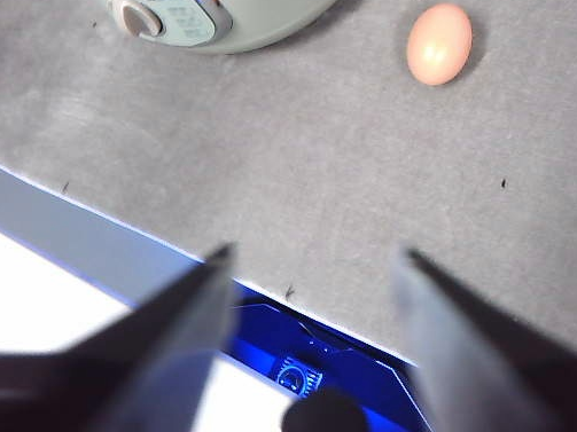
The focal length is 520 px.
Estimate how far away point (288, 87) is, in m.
0.410
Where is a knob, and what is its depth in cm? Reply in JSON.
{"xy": [135, 18], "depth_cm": 35.9}
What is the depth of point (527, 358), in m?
0.079
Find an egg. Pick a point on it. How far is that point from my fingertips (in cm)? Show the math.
Where the fingertips would meet: pixel (316, 255), depth: about 13.4 cm
Egg: pixel (441, 36), depth: about 35.1 cm
Ahead = object depth - fingertip depth = 35.1 - 13.4 = 21.7 cm
Right of the fingertips: about 8.5 cm
Down from the fingertips: about -10.7 cm
Total distance = sqrt(ahead^2 + right^2 + down^2) = sqrt(21.7^2 + 8.5^2 + (-10.7)^2) = 25.6 cm
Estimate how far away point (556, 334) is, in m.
0.307
